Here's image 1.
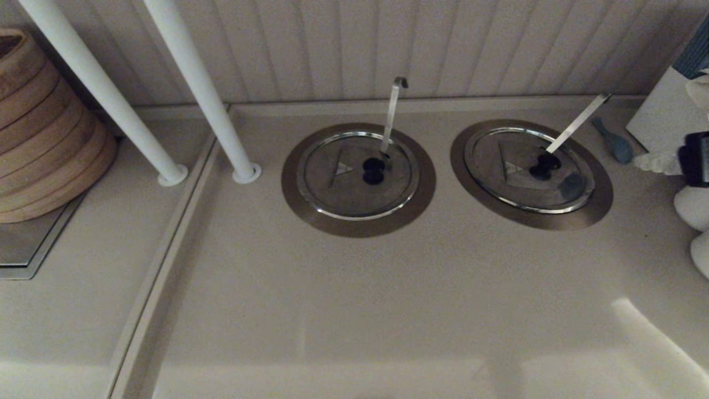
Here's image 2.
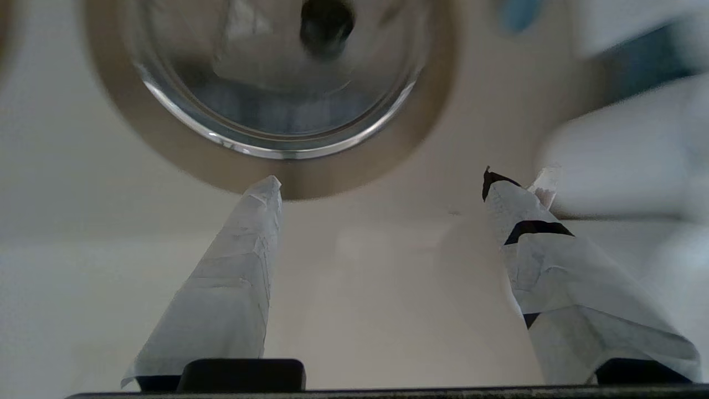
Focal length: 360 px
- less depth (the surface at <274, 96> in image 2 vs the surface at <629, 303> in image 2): The surface at <629, 303> in image 2.
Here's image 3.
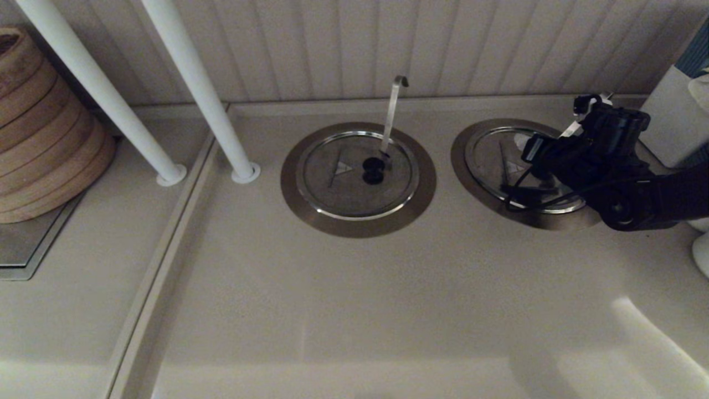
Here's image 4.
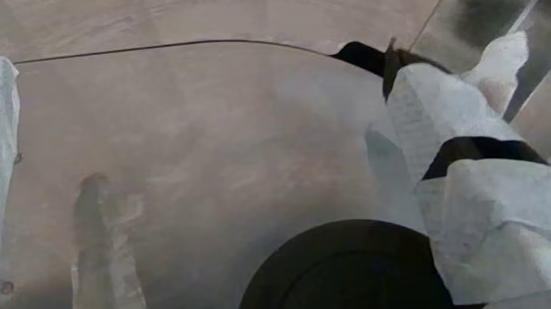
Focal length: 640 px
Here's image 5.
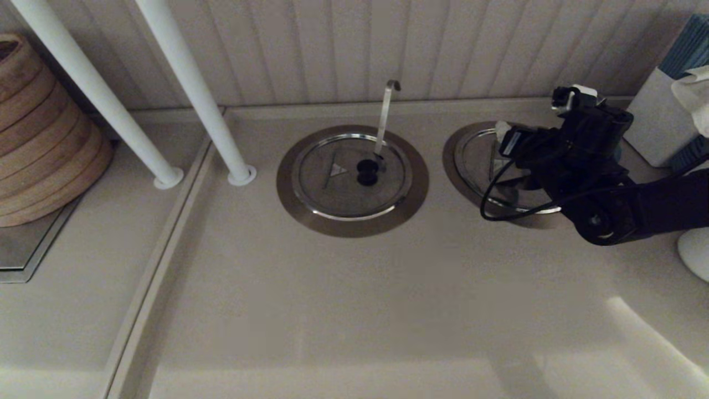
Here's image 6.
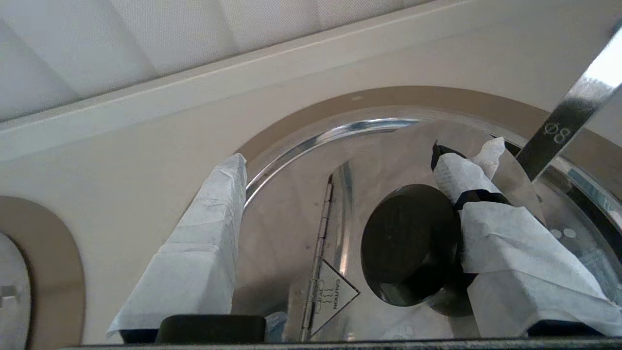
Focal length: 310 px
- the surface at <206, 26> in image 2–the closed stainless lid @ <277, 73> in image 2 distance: 0.07 m.
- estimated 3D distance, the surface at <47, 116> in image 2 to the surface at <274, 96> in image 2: 0.17 m.
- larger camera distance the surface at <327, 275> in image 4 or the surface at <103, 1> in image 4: The surface at <103, 1> in image 4.
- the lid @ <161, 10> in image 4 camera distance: 0.17 m.
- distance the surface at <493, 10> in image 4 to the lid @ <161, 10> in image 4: 0.08 m.
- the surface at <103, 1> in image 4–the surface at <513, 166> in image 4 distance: 0.12 m.
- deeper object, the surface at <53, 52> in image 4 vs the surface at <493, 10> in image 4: The surface at <53, 52> in image 4.
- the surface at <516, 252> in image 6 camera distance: 0.07 m.
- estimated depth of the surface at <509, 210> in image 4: 0.09 m.
